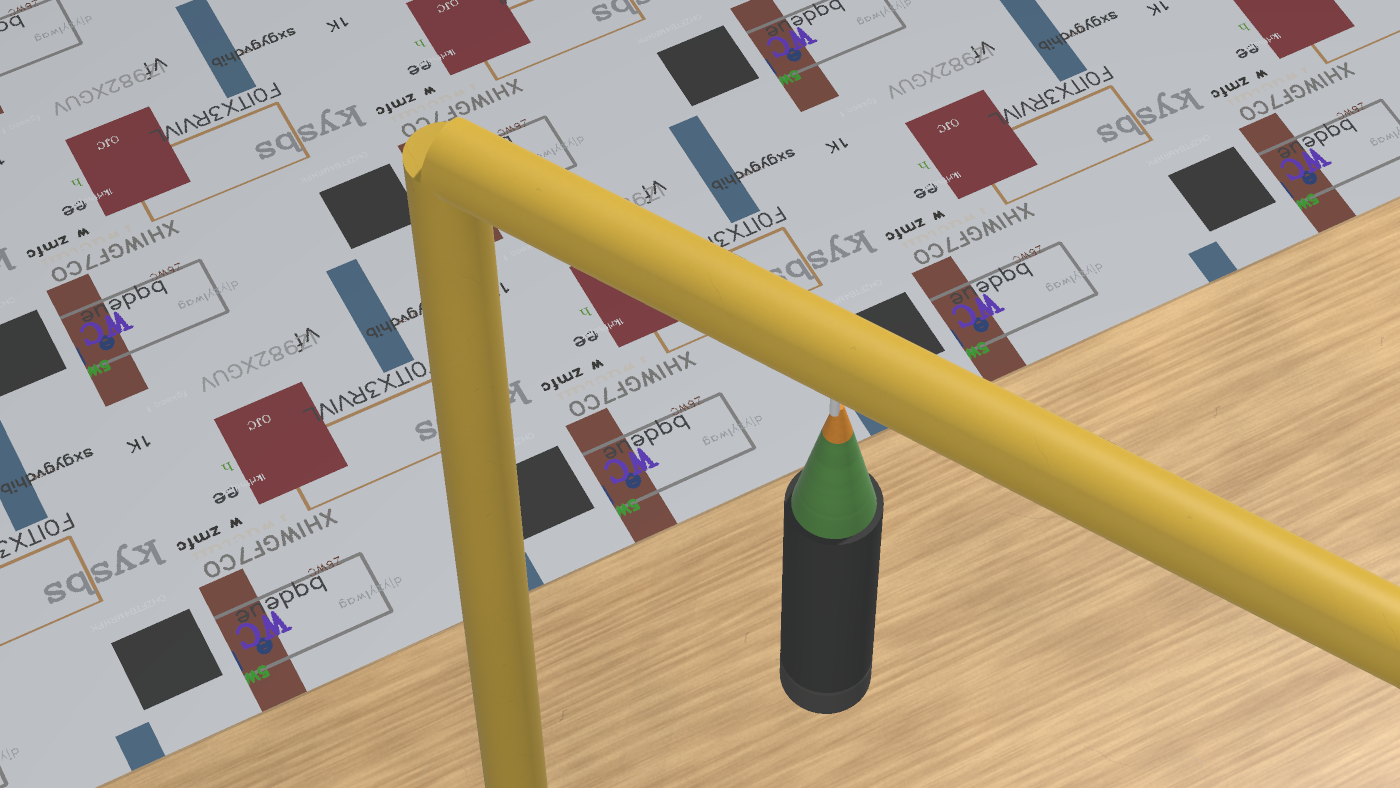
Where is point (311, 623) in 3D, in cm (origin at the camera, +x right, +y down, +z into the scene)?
(-22.2, 13.1, 195.4)

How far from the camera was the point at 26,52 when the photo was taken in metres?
2.183

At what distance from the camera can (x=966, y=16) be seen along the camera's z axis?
2194mm

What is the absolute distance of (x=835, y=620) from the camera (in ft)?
1.825

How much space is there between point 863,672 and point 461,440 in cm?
7.9

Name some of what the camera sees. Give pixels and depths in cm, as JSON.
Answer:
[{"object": "marker", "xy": [830, 573], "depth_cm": 54.3}]

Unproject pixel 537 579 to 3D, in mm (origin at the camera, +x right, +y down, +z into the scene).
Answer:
(-93, 107, 1969)

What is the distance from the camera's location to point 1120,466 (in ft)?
1.594

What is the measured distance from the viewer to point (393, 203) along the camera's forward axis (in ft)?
6.943

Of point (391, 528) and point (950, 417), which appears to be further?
point (391, 528)

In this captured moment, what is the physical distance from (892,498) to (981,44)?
1187 mm

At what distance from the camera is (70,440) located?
2023 millimetres

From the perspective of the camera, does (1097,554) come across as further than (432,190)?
Yes

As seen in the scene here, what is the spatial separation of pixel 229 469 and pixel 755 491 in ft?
3.359

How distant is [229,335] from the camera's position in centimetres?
206.3

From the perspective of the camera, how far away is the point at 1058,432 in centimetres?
48.9

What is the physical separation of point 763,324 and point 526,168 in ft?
0.147

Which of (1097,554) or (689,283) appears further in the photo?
(1097,554)
